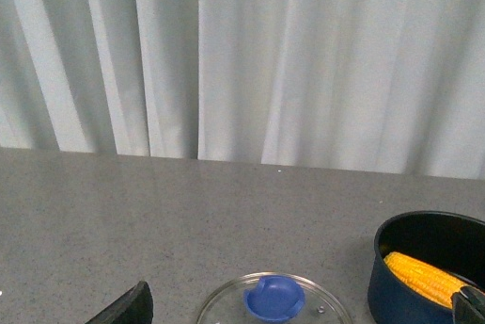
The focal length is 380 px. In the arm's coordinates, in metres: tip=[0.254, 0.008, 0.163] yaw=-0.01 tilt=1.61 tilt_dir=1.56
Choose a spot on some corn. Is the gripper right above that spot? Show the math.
Corn: at (429, 281)
Where the gripper would land: below the image
Error right in the image ≈ 0.161 m
Error up in the image ≈ 0.221 m
Image right, in the arm's axes = (cos(yaw), sin(yaw)) = (cos(-0.01), sin(-0.01)) = (1.000, -0.010)
Image up, in the arm's axes = (-sin(yaw), cos(yaw)) = (0.010, 1.000)
Move = error right × image right + error up × image up = 0.161 × (1.000, -0.010) + 0.221 × (0.010, 1.000) = (0.163, 0.219) m
Target = tip + move = (0.254, 0.008) + (0.163, 0.219) = (0.417, 0.227) m
Distance to move = √(0.163² + 0.219²) = 0.273 m
Lined up (within 0.02 m)? 0.273 ≥ 0.02, so no
